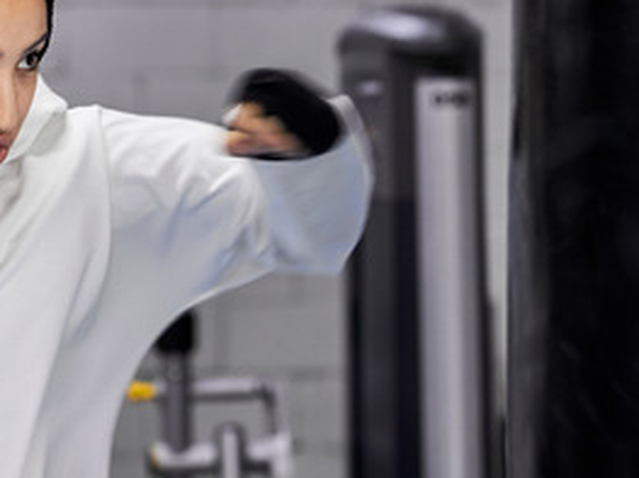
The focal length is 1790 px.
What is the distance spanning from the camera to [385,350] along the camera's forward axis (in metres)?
2.65

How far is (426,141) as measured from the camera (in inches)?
103

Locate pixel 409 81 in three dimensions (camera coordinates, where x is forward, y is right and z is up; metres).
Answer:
(2.63, 0.13, 0.23)

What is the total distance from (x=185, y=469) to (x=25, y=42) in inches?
85.5

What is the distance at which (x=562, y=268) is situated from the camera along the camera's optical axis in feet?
3.41

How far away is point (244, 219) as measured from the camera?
1.17 meters

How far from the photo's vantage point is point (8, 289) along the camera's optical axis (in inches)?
42.9

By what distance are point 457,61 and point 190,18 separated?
190 centimetres

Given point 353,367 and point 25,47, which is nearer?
point 25,47

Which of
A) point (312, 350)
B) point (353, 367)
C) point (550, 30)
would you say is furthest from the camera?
point (312, 350)

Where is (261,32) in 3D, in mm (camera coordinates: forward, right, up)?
(4467, -144, 511)

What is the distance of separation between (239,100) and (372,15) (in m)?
1.58

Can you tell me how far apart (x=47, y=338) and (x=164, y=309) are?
117mm

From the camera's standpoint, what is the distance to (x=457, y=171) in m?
2.61

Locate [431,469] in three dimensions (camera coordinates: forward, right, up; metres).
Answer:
(2.60, 0.16, -0.34)

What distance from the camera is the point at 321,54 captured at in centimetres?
449

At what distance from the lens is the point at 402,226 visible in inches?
103

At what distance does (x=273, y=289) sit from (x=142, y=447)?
1.66ft

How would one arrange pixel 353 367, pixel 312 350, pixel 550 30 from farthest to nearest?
pixel 312 350 > pixel 353 367 > pixel 550 30

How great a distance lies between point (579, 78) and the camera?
3.34 ft

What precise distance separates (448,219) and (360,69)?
28 cm

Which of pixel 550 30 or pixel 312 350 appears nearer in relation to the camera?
pixel 550 30
